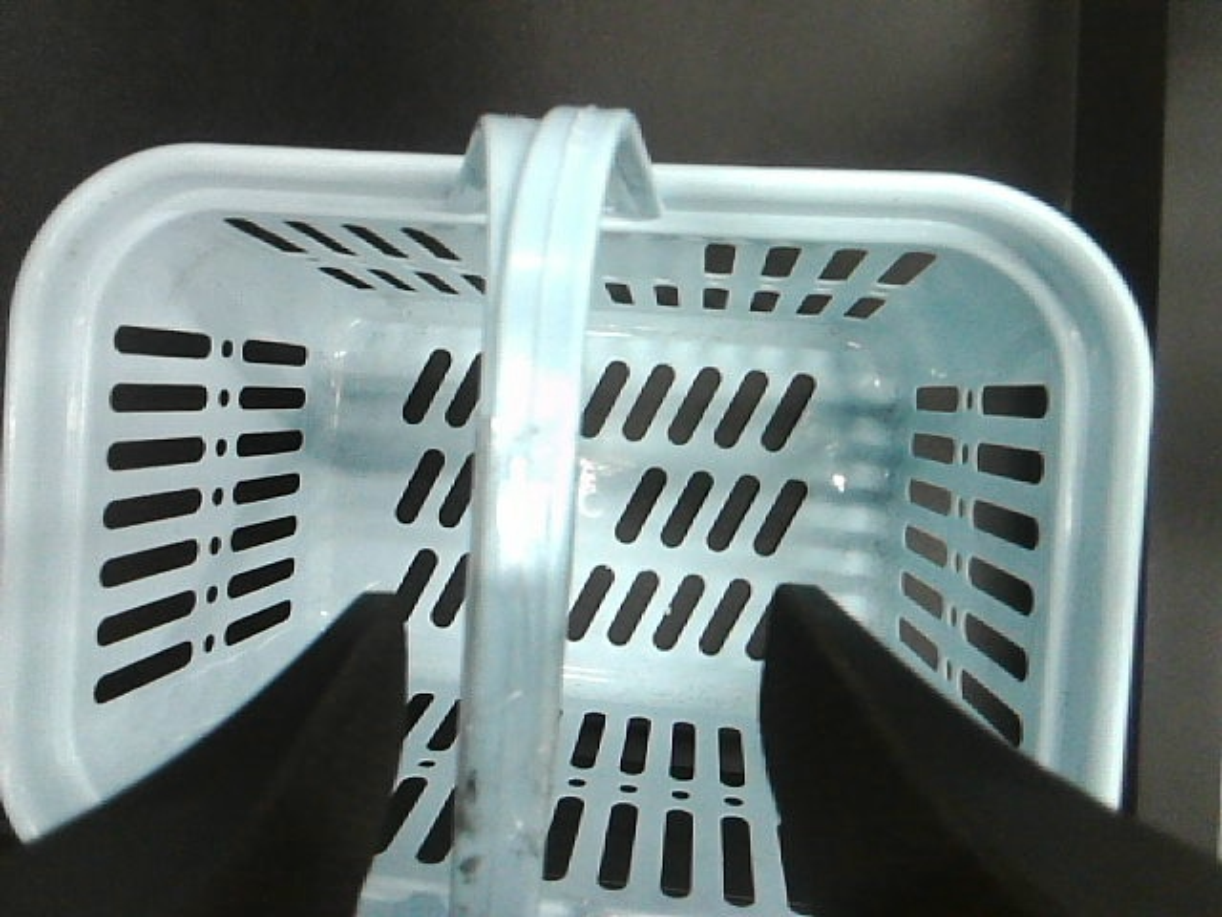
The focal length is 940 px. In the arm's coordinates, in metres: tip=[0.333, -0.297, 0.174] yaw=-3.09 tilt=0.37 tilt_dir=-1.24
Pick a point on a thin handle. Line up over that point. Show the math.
Thin handle: pixel (526, 384)
Going straight down, the gripper lands at: (588, 651)
Error right in the picture ≈ -0.008 m
Error up in the picture ≈ 0.034 m
Picture right, in the arm's axes = (cos(yaw), sin(yaw)) = (cos(-3.09), sin(-3.09)) = (-0.999, -0.052)
Picture up, in the arm's axes = (-sin(yaw), cos(yaw)) = (0.052, -0.999)
Move = error right × picture right + error up × picture up = -0.008 × (-0.999, -0.052) + 0.034 × (0.052, -0.999) = (0.010, -0.034) m
Target = tip + move = (0.333, -0.297) + (0.010, -0.034) = (0.343, -0.331) m
Length of the move = √(0.010² + (-0.034)²) = 0.035 m
Lined up already (within 0.02 m)? 0.035 ≥ 0.02, so no
